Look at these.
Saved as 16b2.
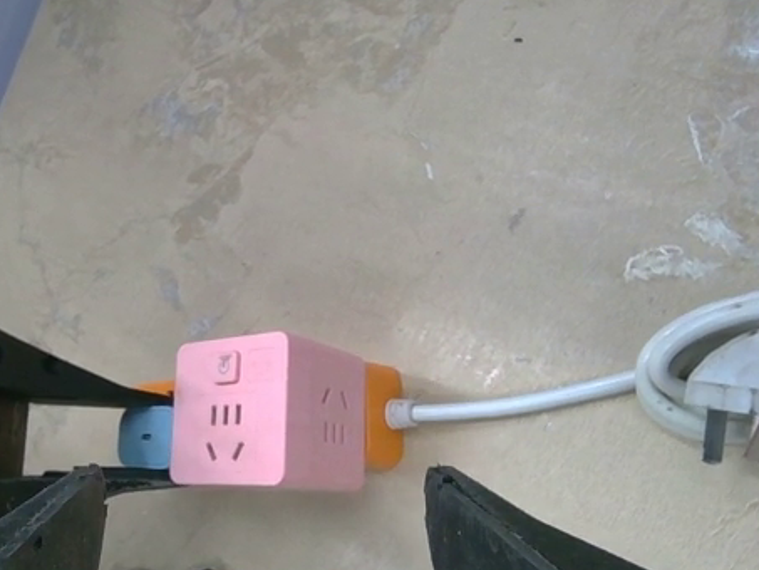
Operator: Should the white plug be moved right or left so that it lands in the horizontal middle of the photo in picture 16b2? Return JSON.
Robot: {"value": "left"}
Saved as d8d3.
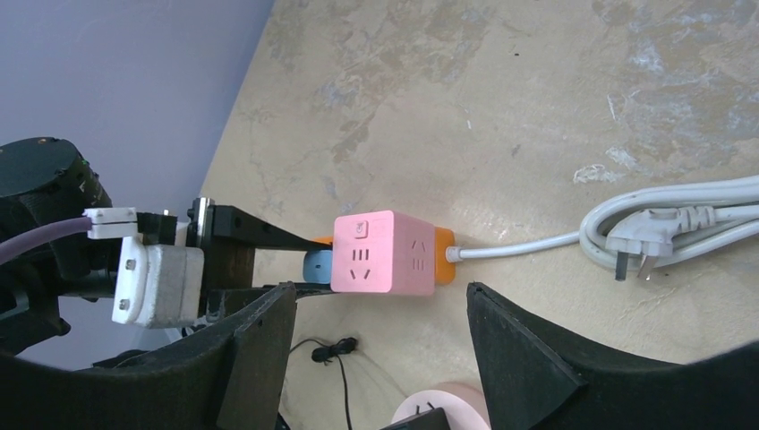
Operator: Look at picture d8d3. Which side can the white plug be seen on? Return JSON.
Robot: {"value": "right"}
